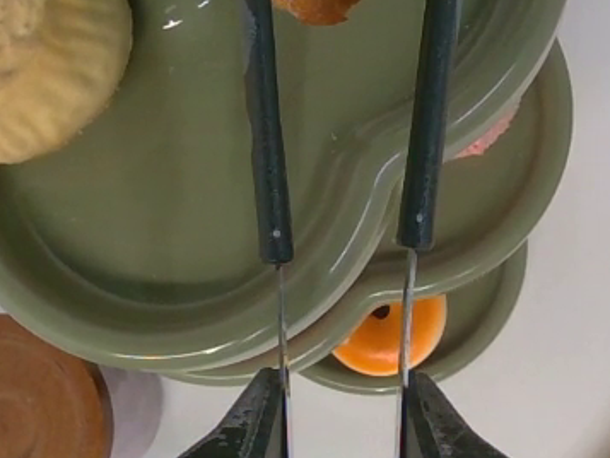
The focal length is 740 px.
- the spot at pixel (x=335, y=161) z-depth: 178 millimetres
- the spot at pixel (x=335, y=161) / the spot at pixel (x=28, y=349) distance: 226 millimetres
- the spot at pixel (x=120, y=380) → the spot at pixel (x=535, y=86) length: 244 millimetres
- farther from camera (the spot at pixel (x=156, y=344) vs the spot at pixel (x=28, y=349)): The spot at pixel (x=28, y=349)
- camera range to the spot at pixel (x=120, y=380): 377 millimetres
